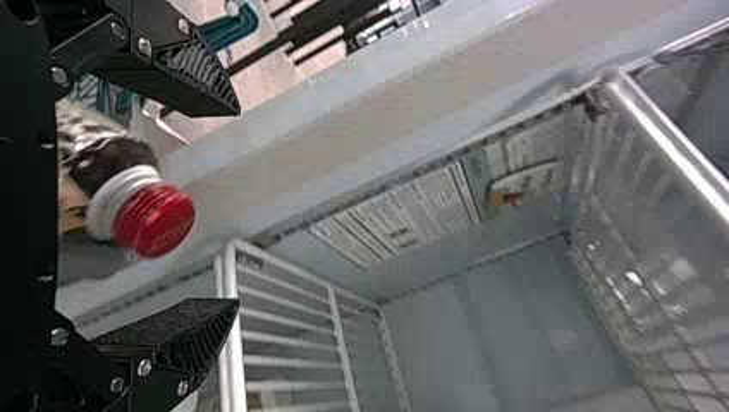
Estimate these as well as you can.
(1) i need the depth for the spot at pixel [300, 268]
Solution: Roughly 36.3 cm from the viewpoint.
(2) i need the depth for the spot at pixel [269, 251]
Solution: Roughly 33.3 cm from the viewpoint.
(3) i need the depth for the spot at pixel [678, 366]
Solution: Roughly 31.5 cm from the viewpoint.
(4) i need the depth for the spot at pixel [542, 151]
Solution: Roughly 31.4 cm from the viewpoint.
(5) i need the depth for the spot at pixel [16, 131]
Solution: Roughly 7.7 cm from the viewpoint.
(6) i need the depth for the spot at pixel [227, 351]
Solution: Roughly 23.4 cm from the viewpoint.
